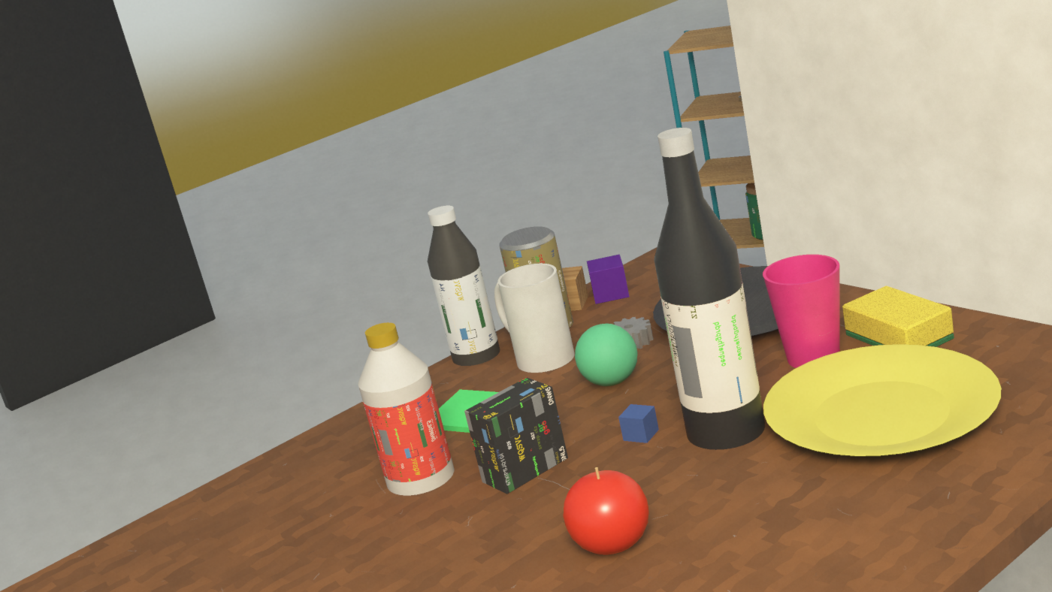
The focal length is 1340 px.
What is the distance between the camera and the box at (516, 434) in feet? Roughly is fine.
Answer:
4 feet
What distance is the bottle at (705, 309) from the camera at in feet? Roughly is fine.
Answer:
4 feet
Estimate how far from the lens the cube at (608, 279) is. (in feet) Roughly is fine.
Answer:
5 feet
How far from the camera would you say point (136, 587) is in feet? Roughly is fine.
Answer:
4 feet
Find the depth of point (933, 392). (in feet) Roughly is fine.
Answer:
4 feet
